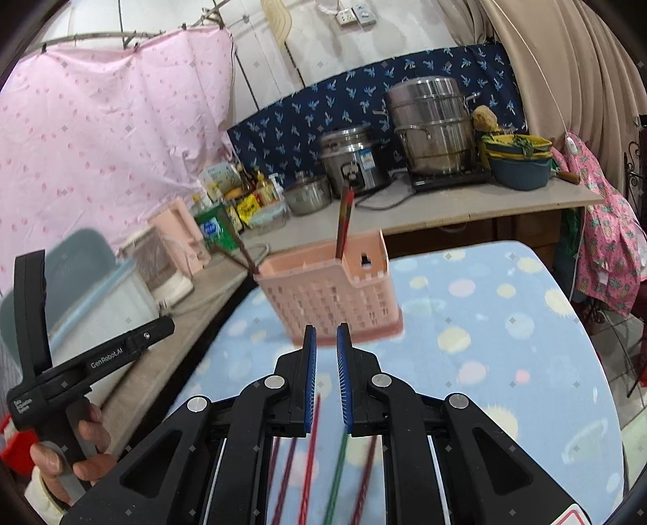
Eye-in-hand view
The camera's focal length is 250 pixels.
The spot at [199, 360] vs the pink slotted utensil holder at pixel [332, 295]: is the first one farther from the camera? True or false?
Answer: true
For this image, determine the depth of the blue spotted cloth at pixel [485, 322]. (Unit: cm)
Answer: about 29.9 cm
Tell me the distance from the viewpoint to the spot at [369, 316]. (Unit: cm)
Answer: about 34.5 cm
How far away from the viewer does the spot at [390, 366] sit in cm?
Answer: about 30.9 cm
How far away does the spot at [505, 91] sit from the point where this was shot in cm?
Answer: about 60.8 cm
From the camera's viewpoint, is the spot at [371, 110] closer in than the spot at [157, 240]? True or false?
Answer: false
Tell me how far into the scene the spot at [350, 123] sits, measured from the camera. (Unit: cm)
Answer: about 97.4 cm
